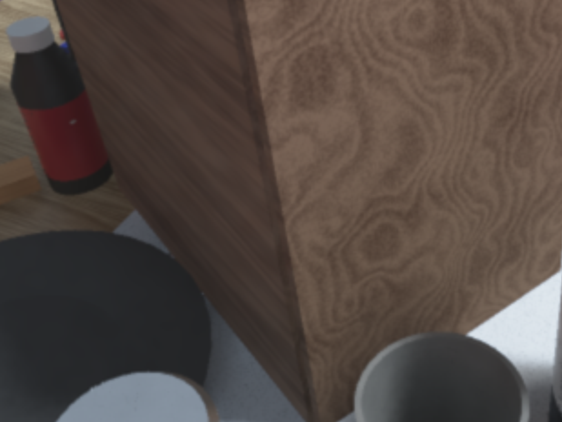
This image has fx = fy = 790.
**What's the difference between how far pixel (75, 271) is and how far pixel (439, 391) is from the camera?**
By about 6.9 in.

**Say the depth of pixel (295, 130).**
I'd estimate 12.9 in.

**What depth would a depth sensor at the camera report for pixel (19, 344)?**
Estimated at 20.9 in.

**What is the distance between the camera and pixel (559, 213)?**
The depth is 18.7 in.

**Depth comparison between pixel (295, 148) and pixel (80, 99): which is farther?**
Pixel (80, 99), it's more distant.

